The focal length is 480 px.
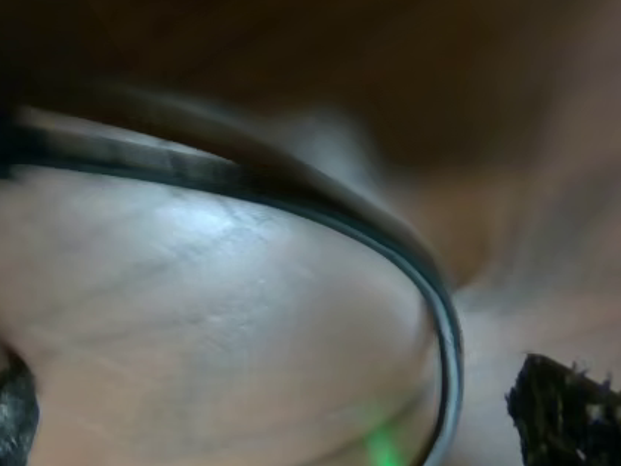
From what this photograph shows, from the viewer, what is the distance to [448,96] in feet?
0.234

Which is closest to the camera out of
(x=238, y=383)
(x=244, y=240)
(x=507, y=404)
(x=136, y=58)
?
(x=136, y=58)

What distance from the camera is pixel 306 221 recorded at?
0.081 m

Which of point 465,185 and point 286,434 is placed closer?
point 465,185

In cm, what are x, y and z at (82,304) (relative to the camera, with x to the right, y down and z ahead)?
(-4.1, 1.3, 8.2)

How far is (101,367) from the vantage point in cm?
9.4

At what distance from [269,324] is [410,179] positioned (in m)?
0.040

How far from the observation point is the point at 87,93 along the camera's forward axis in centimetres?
6.0

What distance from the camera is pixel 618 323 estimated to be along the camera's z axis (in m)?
0.120

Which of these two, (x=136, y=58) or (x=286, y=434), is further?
(x=286, y=434)

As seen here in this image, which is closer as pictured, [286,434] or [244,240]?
[244,240]

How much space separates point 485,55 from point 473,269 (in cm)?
4.3

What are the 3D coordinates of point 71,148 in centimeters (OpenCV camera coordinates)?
(-3.3, -1.2, 6.4)

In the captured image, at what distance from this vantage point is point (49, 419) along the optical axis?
102 mm

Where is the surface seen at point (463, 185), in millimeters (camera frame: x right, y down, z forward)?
(25, -8, 83)

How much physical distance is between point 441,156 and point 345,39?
25 millimetres

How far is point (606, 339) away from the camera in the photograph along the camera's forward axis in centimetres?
12.4

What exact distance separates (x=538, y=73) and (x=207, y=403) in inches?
3.63

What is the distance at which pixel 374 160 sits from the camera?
0.249ft

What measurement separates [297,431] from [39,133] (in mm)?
97

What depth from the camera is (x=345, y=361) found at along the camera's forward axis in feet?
0.357

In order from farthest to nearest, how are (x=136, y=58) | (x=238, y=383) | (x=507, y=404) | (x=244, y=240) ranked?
1. (x=507, y=404)
2. (x=238, y=383)
3. (x=244, y=240)
4. (x=136, y=58)

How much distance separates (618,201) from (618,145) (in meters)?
0.013
